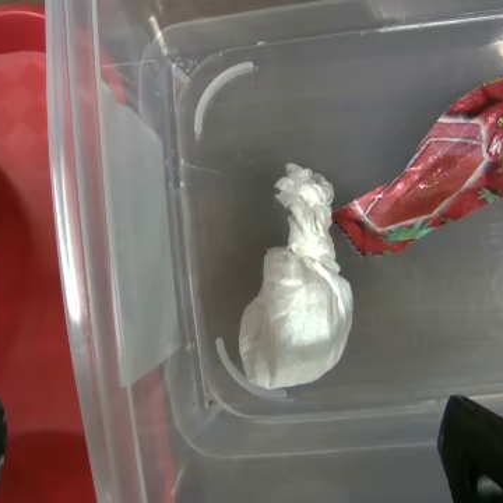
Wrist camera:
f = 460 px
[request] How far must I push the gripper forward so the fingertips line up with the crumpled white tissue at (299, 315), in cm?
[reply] 6.6 cm
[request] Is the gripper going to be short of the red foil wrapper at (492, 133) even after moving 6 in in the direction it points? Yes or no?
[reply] No
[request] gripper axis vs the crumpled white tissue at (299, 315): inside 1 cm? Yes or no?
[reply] No
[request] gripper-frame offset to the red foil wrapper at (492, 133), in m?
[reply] Right 0.109 m, up 0.038 m and forward 0.114 m
